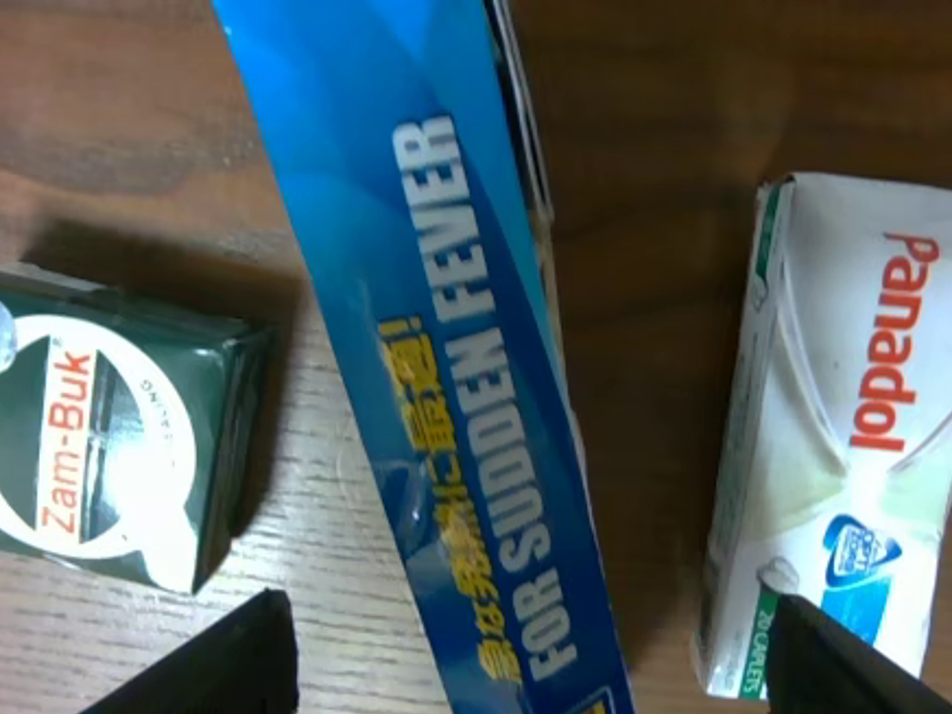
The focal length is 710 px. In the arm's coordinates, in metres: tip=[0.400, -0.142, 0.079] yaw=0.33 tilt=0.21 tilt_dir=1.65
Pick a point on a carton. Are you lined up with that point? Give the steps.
Carton: at (883, 258)
Spot straight below the gripper: (529, 649)
Gap right in the picture ≈ 0.075 m
Gap up in the picture ≈ 0.048 m
Picture right, in the arm's axes = (cos(yaw), sin(yaw)) = (cos(0.33), sin(0.33)) = (0.946, 0.324)
Picture up, in the arm's axes = (-sin(yaw), cos(yaw)) = (-0.324, 0.946)
Move = gap right × picture right + gap up × picture up = 0.075 × (0.946, 0.324) + 0.048 × (-0.324, 0.946) = (0.055, 0.070) m
Target = tip + move = (0.400, -0.142) + (0.055, 0.070) = (0.455, -0.072) m
Distance to move = √(0.055² + 0.070²) = 0.089 m
Lined up (within 0.02 m)? 0.089 ≥ 0.02, so no
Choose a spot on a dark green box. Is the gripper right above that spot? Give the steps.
Dark green box: at (97, 383)
Spot straight below the gripper: (529, 649)
Gap right in the picture ≈ -0.089 m
Gap up in the picture ≈ 0.022 m
Picture right, in the arm's axes = (cos(yaw), sin(yaw)) = (cos(0.33), sin(0.33)) = (0.946, 0.324)
Picture up, in the arm's axes = (-sin(yaw), cos(yaw)) = (-0.324, 0.946)
Move = gap right × picture right + gap up × picture up = -0.089 × (0.946, 0.324) + 0.022 × (-0.324, 0.946) = (-0.091, -0.008) m
Target = tip + move = (0.400, -0.142) + (-0.091, -0.008) = (0.309, -0.150) m
Distance to move = √((-0.091)² + (-0.008)²) = 0.091 m
Lined up (within 0.02 m)? 0.091 ≥ 0.02, so no
